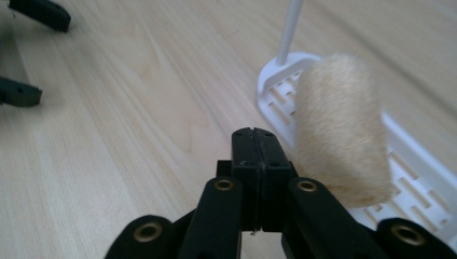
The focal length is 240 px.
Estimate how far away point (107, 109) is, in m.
0.185
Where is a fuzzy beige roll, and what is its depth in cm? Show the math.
Location: (340, 138)
Edge pixels: (327, 58), (348, 207)
Span in the image = sqrt((348 - 327)**2 + (207 - 58)**2) = 150 px
Real span ~ 8.6 cm
Distance from the camera = focal length * real span / span in the image = 240 * 8.6 / 150 = 13.8 cm
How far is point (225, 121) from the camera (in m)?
0.179
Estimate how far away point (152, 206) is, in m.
0.152
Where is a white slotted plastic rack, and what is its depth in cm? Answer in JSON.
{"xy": [423, 203], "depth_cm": 14.9}
